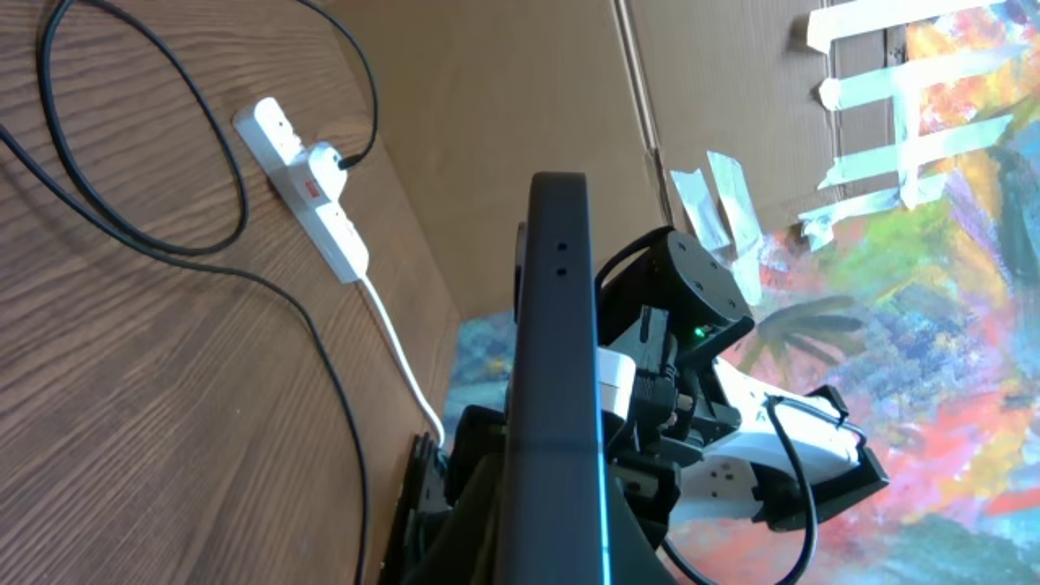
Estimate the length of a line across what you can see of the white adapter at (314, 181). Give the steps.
True size ~ 20.2 cm
Edge pixels: (261, 101), (368, 262)
Size in pixels = sqrt((368 - 261)**2 + (262 - 101)**2) = 193 px
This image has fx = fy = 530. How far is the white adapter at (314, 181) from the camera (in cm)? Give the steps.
Depth = focal length * true size / size in pixels = 530 * 20.2 / 193 = 55.5 cm
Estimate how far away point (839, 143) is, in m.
0.929
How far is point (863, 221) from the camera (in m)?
1.001
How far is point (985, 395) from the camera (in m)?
1.187
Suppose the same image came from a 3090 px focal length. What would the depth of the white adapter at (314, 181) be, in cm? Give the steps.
Depth = focal length * true size / size in pixels = 3090 * 20.2 / 193 = 323.4 cm
